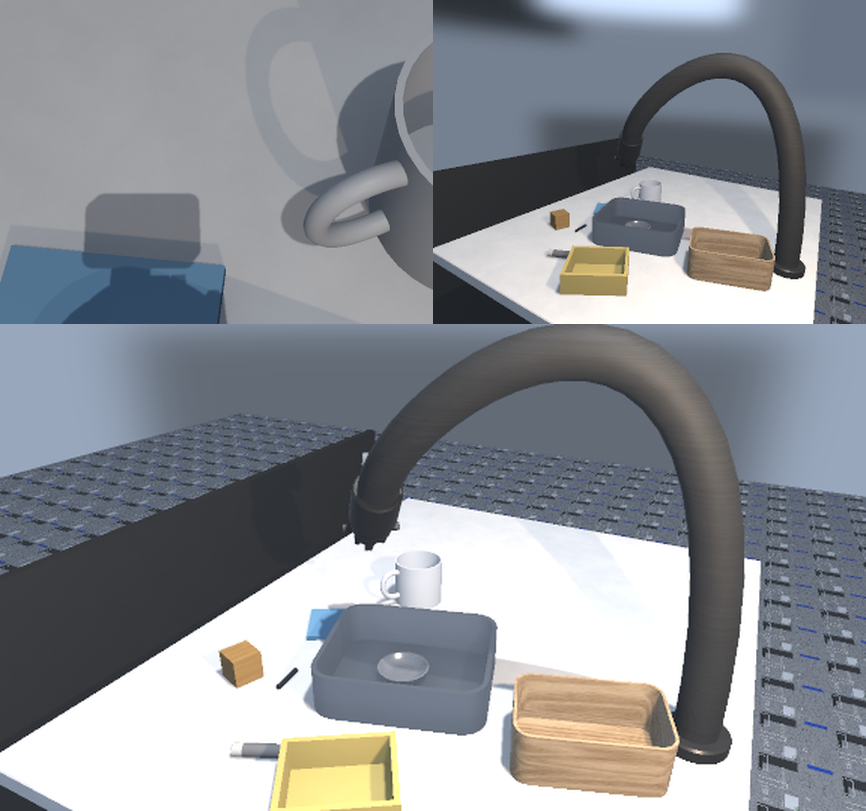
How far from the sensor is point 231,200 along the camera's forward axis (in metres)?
0.321

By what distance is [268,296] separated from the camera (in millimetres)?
300

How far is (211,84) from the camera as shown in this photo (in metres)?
0.350

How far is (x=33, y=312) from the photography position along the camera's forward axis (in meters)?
0.298

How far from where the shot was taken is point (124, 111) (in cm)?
34.7

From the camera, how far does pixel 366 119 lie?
333 millimetres

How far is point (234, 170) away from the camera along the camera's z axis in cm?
32.7

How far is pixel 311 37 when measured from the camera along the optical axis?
1.173 feet
